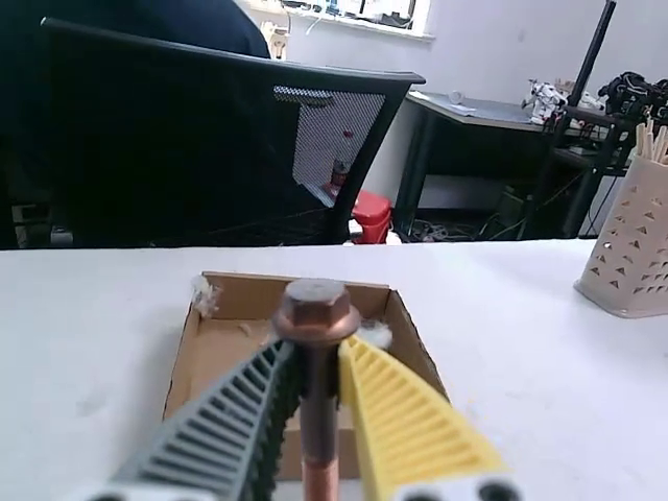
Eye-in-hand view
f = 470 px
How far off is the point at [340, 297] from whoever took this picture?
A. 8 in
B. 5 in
B

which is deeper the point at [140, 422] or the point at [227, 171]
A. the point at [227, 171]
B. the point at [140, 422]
A

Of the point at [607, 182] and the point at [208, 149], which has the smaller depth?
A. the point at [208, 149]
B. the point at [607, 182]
A

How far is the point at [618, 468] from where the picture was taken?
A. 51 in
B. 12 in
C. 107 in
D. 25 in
B

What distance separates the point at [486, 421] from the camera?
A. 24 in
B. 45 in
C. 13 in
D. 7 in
C

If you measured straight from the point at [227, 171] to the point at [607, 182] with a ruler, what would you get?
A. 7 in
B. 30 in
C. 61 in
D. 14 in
C

